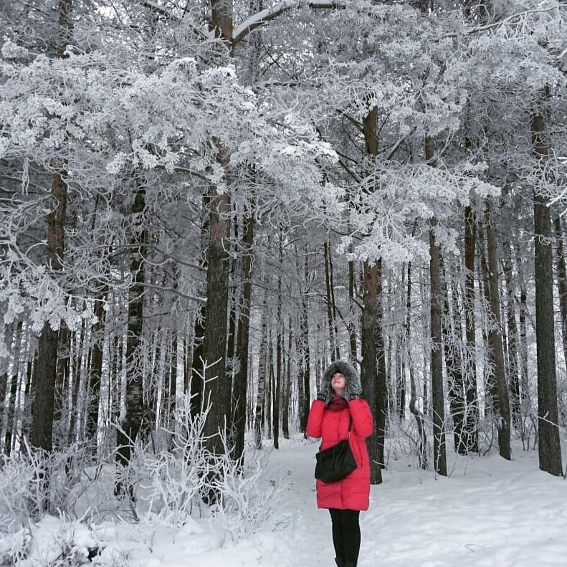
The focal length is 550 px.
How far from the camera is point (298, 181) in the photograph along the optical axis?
22.6ft

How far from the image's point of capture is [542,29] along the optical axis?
644 cm

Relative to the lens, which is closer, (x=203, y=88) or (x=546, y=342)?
(x=203, y=88)

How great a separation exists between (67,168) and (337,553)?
5.86m

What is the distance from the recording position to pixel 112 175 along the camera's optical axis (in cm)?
755

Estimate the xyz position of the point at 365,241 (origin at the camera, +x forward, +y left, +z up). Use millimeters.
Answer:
(7571, -1146, 584)

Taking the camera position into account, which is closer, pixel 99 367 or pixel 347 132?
pixel 347 132

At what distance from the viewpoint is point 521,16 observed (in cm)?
691

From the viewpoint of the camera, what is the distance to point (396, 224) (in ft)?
25.5

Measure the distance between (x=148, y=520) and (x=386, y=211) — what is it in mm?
4894

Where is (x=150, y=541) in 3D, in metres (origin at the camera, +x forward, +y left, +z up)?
(5.19, 1.20, -2.34)

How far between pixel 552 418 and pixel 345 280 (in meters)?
13.3

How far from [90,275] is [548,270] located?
7.23 m

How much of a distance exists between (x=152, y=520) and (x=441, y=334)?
6164mm

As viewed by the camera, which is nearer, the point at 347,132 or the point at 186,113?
the point at 186,113

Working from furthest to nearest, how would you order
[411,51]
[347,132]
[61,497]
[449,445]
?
[449,445] > [347,132] > [411,51] > [61,497]

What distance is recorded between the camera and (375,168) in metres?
8.67

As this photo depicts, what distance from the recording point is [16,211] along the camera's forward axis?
7590 millimetres

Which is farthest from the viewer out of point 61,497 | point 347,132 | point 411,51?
point 347,132

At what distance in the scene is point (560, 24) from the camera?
6497mm

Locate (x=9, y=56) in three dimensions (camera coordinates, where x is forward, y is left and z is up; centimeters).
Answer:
(613, 302, 252)

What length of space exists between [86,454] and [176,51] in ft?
18.4

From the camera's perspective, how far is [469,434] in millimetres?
11481
